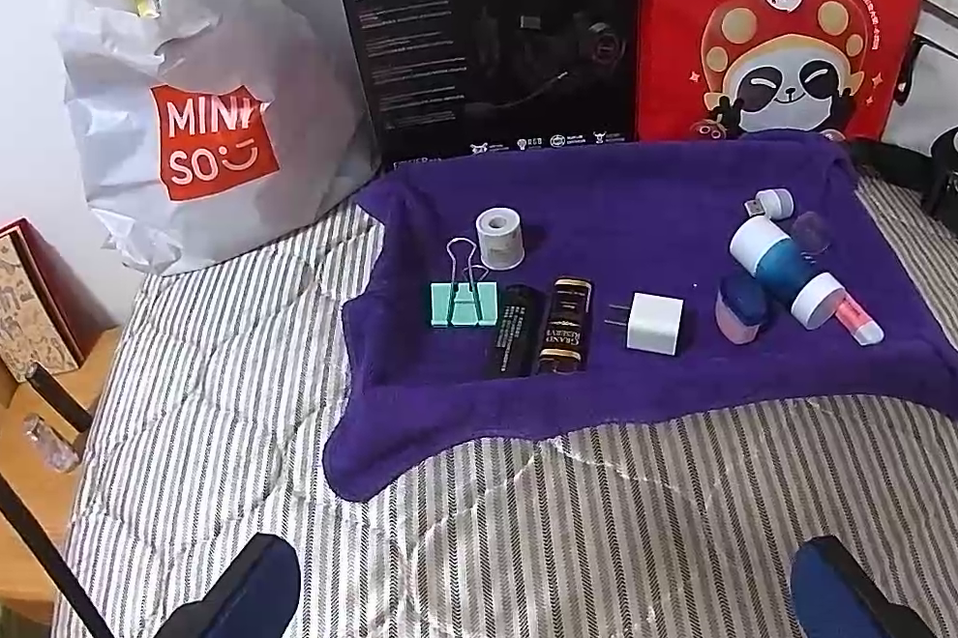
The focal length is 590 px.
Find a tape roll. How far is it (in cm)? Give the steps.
Position in the image: (498, 229)
Endpoints: (495, 207), (504, 270)
Size in pixels = √((504 − 495)² + (270 − 207)²) = 64 px
Physical size ≈ 4.3 cm
Depth = focal length × physical size / size in pixels = 590 × 4.3 / 64 = 39.6 cm
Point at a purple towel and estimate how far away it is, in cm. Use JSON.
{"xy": [628, 220], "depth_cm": 41.4}
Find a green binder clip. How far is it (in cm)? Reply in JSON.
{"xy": [461, 304], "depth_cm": 35.9}
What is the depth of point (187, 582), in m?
0.28
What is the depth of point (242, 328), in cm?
38.6
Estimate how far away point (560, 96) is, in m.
0.42
